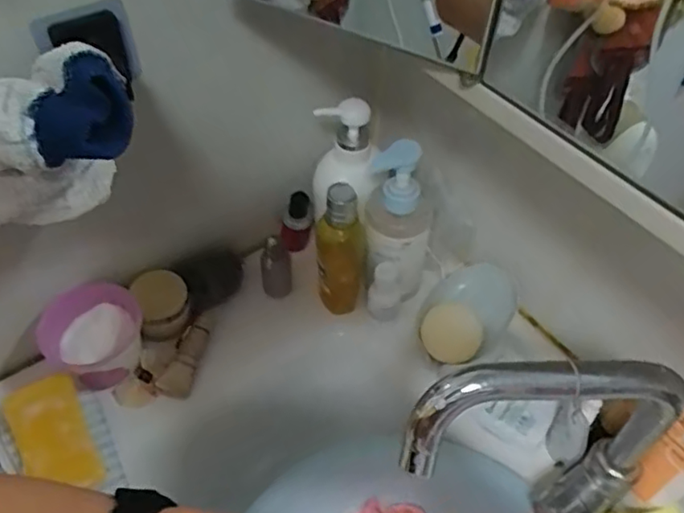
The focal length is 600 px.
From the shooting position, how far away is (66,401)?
52.7cm

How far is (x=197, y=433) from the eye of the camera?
0.59 m

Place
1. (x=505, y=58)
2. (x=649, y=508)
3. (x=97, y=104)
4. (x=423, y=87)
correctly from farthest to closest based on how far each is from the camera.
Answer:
(x=505, y=58) → (x=423, y=87) → (x=649, y=508) → (x=97, y=104)

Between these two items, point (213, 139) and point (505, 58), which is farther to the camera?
point (505, 58)

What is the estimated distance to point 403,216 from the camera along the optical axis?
56.6 centimetres

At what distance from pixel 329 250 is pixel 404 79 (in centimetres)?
19.4

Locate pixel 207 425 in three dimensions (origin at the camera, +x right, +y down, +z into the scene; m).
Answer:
(-0.133, 0.167, 0.594)

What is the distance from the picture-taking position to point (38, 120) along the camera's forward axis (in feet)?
1.14

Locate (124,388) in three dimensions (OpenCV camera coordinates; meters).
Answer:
(-0.209, 0.127, 0.580)

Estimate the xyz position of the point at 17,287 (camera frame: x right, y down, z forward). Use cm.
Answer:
(-28.3, 2.7, 52.2)

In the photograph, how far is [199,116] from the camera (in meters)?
0.53

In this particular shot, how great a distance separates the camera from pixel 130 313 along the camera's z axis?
58.3cm

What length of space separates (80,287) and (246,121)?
219 millimetres

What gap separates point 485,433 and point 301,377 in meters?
0.19

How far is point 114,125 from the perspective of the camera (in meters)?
0.36

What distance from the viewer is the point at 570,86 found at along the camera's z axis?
33.02 inches

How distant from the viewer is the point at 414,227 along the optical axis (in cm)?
57.0

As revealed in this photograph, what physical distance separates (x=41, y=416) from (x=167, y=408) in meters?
0.11

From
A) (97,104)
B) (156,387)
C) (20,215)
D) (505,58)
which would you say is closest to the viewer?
(97,104)

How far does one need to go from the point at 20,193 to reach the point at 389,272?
32.4 cm

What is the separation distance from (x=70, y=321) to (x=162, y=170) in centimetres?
16.9

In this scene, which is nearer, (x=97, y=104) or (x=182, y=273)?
(x=97, y=104)

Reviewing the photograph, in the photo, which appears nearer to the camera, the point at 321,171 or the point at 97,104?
the point at 97,104
